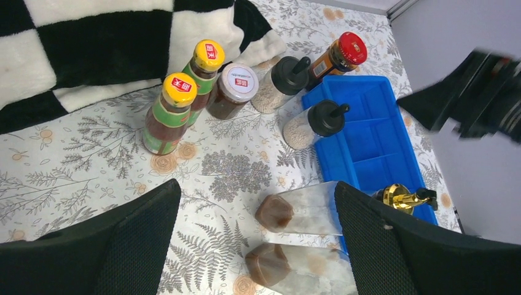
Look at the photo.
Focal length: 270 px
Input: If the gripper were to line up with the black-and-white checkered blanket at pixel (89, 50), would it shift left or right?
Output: left
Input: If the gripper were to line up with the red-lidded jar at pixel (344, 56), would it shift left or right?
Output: right
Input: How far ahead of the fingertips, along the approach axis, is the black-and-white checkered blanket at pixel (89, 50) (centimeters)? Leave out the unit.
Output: 20.8
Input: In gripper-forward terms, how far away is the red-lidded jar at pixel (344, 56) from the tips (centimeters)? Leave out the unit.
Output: 35.7
